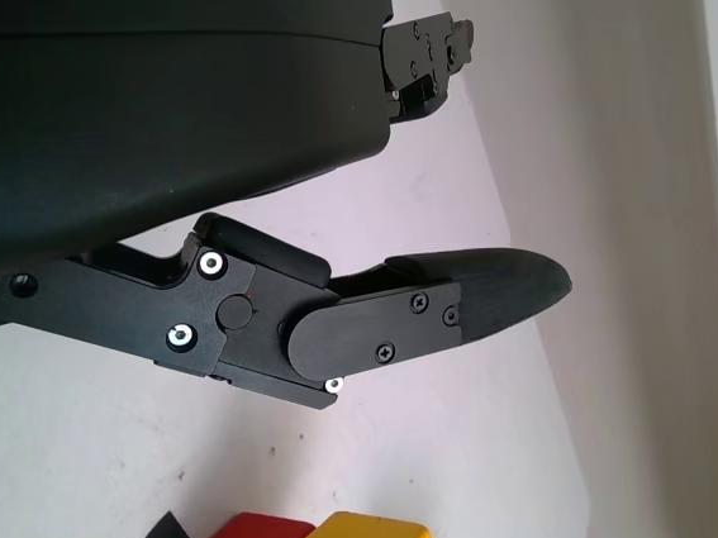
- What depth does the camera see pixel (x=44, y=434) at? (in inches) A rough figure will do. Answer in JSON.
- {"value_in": 6}
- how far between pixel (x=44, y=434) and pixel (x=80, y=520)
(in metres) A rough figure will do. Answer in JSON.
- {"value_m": 0.03}
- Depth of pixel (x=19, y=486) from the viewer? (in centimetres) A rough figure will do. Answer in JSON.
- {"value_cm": 15}
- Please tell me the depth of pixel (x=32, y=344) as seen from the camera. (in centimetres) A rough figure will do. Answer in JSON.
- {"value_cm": 16}
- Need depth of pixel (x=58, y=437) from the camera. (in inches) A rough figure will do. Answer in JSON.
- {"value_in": 6}
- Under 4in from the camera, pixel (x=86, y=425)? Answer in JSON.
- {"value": false}
